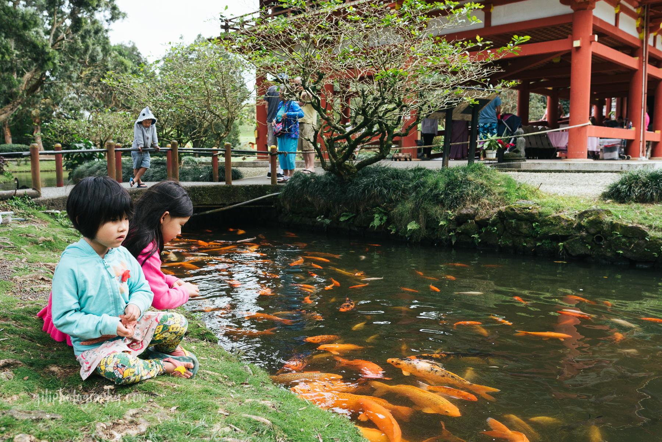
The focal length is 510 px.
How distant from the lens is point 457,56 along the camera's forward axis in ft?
31.3

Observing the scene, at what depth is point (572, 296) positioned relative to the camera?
6078 mm

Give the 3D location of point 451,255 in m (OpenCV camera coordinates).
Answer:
(2.01, 0.57, 8.45)

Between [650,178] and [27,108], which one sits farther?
[27,108]

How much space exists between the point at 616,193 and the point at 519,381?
638cm

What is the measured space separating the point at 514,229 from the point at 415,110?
12.5ft

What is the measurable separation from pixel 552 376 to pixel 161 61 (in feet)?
50.4

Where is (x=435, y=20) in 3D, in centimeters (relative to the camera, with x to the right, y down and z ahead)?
(299, -575, 1451)

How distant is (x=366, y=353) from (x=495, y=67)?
9.44 metres

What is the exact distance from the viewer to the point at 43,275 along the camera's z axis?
4.24m

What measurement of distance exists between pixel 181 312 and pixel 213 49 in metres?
11.8

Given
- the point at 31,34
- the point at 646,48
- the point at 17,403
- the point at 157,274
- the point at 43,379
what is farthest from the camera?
the point at 31,34

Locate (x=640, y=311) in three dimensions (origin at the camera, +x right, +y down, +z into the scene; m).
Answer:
(3.34, 0.98, 5.46)

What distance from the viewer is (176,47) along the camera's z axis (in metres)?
15.0

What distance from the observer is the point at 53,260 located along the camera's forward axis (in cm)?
493

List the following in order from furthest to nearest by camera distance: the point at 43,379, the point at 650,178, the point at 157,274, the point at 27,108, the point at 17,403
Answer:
the point at 27,108 > the point at 650,178 > the point at 157,274 > the point at 43,379 > the point at 17,403

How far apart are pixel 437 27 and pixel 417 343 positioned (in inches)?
300

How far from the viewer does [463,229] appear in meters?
8.88

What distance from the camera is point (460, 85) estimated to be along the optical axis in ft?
36.8

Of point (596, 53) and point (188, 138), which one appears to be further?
point (188, 138)

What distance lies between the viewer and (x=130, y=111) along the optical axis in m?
20.2

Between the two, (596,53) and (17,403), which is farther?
(596,53)

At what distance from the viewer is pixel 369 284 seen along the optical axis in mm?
6535
